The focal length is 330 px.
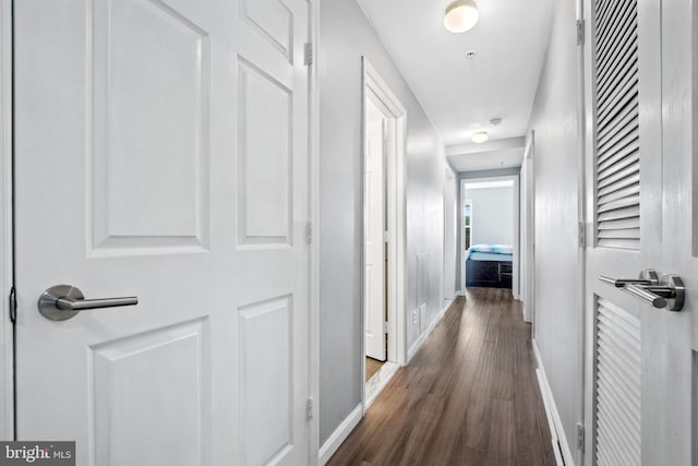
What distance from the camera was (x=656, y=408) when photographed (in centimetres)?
63

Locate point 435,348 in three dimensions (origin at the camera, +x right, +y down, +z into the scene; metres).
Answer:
(0.84, 1.12, 3.23)

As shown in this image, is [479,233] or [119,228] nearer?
[119,228]

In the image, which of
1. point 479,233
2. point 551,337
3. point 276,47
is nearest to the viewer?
point 276,47

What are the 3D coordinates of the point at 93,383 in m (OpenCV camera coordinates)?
(-0.53, 0.31, 0.69)

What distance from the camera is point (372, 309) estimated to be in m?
2.89

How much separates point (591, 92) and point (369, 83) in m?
1.36

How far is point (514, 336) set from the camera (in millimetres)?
3547

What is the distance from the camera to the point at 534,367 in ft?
8.95

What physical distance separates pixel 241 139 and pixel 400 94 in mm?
2058

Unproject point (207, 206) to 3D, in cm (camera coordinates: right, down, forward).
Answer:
(-40, -7, 94)

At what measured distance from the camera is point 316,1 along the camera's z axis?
4.75ft

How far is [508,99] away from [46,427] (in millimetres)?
3814

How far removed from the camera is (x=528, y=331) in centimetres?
374

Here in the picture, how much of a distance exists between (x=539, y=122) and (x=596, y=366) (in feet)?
7.57

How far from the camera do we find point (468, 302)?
5.43 metres

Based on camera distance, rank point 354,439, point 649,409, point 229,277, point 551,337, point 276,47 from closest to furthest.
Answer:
point 649,409
point 229,277
point 276,47
point 354,439
point 551,337

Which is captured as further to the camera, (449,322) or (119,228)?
(449,322)

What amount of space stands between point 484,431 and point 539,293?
1.55m

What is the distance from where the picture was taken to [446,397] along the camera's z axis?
7.30 feet

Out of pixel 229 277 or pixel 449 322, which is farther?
pixel 449 322

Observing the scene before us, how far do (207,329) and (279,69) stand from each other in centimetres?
93

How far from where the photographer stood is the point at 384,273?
283 centimetres
